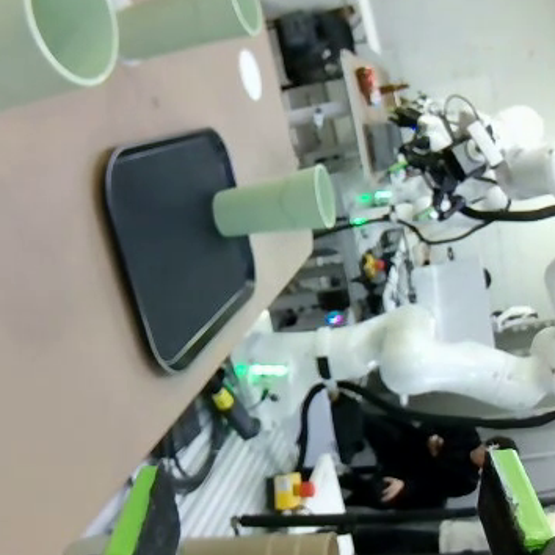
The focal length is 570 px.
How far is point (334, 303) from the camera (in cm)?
274.4
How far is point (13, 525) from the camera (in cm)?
37.7
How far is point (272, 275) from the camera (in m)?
1.010
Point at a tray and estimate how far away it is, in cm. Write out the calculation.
Location: (179, 242)
Opposite edges: (156, 141), (205, 344)
Apparent span = √((205 − 156)² + (344 − 141)²) = 209 px
Actual span ≈ 26.1 cm
Distance from the camera = focal length × actual span ÷ apparent span = 570 × 26.1 ÷ 209 = 71.2 cm
